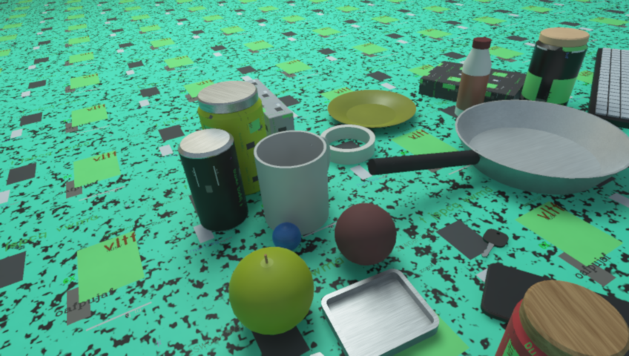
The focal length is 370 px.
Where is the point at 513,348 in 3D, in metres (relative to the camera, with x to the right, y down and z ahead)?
(0.133, 0.114, 0.250)

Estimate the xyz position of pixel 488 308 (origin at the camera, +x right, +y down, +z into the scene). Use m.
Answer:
(0.172, 0.129, 0.369)

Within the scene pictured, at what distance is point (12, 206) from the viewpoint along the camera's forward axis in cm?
56.3

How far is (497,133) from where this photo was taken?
654 millimetres

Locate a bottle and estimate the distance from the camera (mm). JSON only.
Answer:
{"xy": [475, 76], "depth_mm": 664}

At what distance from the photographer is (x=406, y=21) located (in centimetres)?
133.8

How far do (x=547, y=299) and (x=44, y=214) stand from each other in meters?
0.62

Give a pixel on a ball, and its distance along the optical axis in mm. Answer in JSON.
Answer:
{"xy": [365, 233], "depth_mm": 391}

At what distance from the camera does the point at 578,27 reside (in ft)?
3.81

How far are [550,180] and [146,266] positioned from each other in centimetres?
52.1

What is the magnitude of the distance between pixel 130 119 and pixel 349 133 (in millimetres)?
471

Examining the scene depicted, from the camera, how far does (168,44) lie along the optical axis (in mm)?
1254

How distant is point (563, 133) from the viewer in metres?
0.63

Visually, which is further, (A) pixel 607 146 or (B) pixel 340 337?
(A) pixel 607 146

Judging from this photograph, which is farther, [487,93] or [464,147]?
[487,93]

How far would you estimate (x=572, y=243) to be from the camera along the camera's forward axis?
0.44m

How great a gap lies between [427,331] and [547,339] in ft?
0.46

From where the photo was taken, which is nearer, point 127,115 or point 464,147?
point 464,147

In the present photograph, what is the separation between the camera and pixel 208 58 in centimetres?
111.0
